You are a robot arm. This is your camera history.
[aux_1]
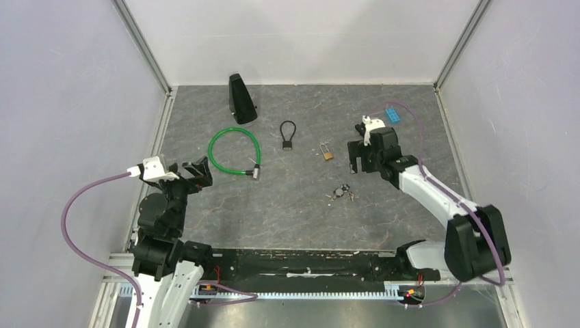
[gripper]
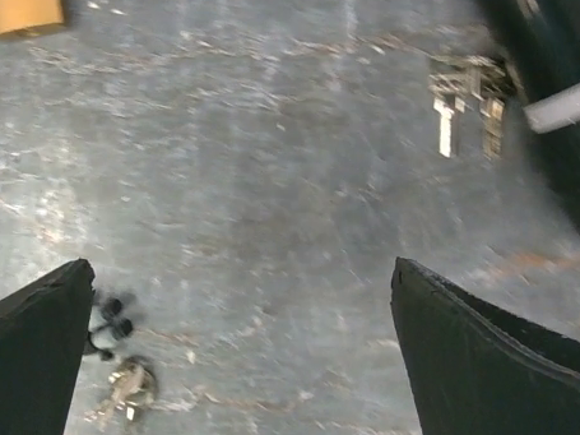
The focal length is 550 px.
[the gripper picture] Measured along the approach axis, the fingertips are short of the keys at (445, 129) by 9 cm.
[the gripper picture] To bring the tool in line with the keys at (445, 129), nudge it right.
